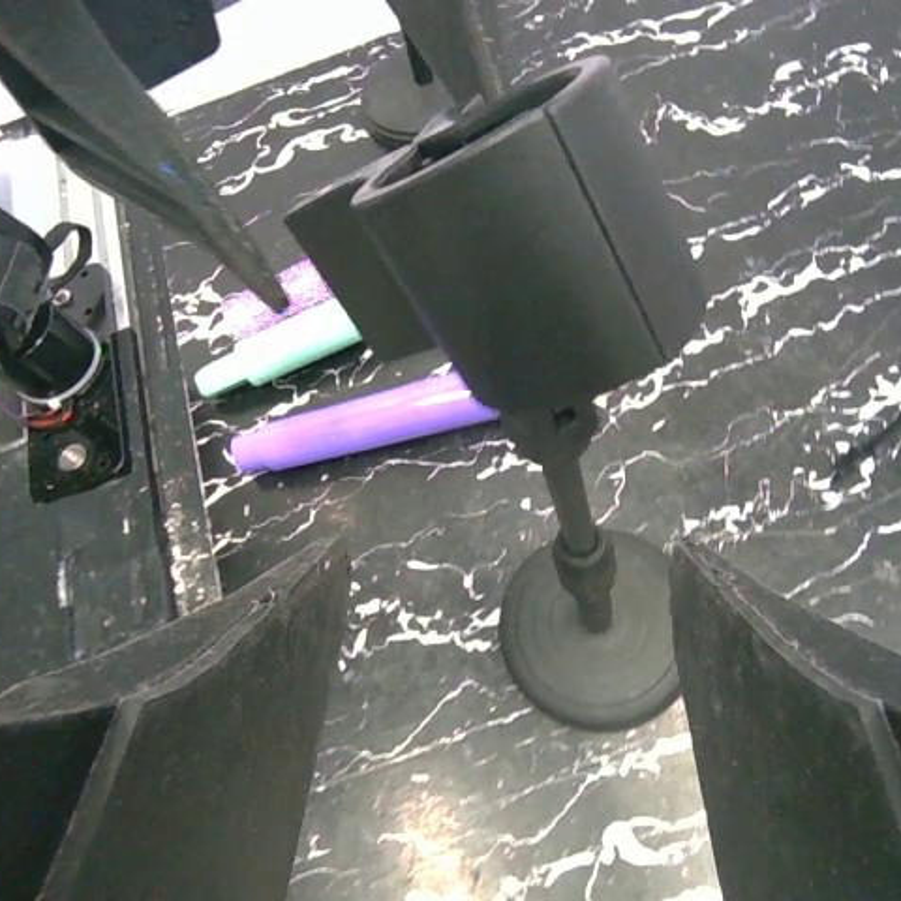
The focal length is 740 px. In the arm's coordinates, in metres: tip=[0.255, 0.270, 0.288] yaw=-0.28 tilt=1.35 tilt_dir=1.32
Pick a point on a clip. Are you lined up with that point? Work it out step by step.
Clip: pixel (520, 226)
Spot straight below the gripper: (580, 732)
Offset right in the image ≈ 0.012 m, after correcting for the viewing angle (in raw pixels, the point is left of the landing spot)
Offset up in the image ≈ 0.020 m
Image right, in the arm's axes = (cos(yaw), sin(yaw)) = (cos(-0.28), sin(-0.28)) = (0.961, -0.276)
Image up, in the arm's axes = (-sin(yaw), cos(yaw)) = (0.276, 0.961)
Move = offset right × image right + offset up × image up = 0.012 × (0.961, -0.276) + 0.020 × (0.276, 0.961) = (0.017, 0.016) m
Goal = tip + move = (0.255, 0.270) + (0.017, 0.016) = (0.272, 0.286) m
Length of the move = √(0.017² + 0.016²) = 0.023 m
Lined up (within 0.02 m)? 0.023 ≥ 0.02, so no
